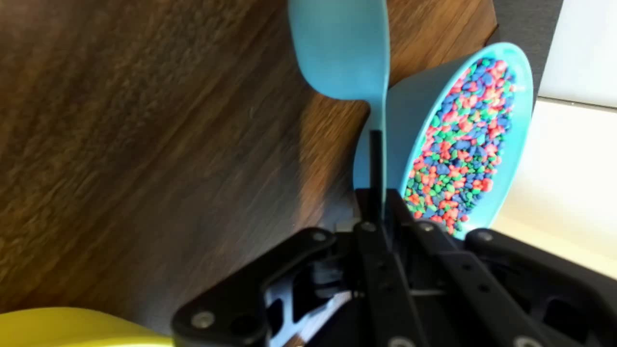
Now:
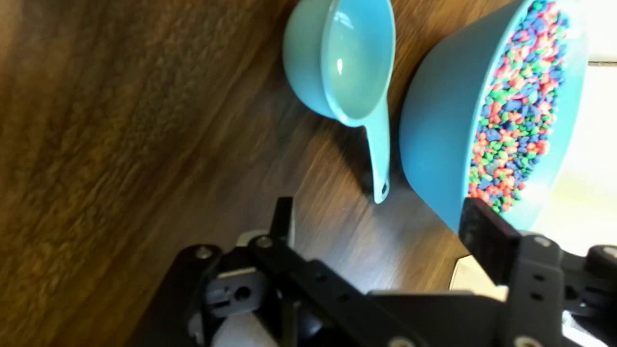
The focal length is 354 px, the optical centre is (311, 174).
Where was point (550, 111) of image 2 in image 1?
[496, 153]
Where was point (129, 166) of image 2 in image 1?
[87, 173]
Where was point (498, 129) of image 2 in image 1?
[448, 164]
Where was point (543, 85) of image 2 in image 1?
[490, 129]
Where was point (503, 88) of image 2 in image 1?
[452, 130]
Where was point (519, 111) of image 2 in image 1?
[468, 150]
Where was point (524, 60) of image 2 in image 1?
[472, 108]
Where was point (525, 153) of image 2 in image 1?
[471, 188]
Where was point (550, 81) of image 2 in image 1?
[497, 127]
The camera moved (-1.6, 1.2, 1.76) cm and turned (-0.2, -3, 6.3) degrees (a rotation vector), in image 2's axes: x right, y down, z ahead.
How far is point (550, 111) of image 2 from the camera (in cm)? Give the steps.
Match in image 1: (496, 153)
Lens distortion: small
Corrected for the turn = (496, 153) rotated by (0.2, 3, -6.3) degrees = (517, 129)
Shift in x = 517 - 550 = -33 px
Pixels from centre = 517 - 311 = 206 px
Depth = (focal length × move right - pixels from centre × move ahead) / shift = (354 × (-1.6) - 206 × 1.76) / (-33) = (-566.4 - 362.56) / (-33) = -928.96 / (-33) = 28.2 cm
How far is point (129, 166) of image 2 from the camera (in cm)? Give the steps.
Match in image 1: (87, 173)
Lens distortion: small
Corrected for the turn = (87, 173) rotated by (0.2, 3, -6.3) degrees = (113, 195)
Shift in y = 195 - 166 = 29 px
Pixels from centre = 195 - 174 = 21 px
Depth = (focal length × move down - pixels from centre × move ahead) / shift = (354 × 1.2 - 21 × 1.76) / 29 = (424.8 - 36.96) / 29 = 387.84 / 29 = 13.4 cm
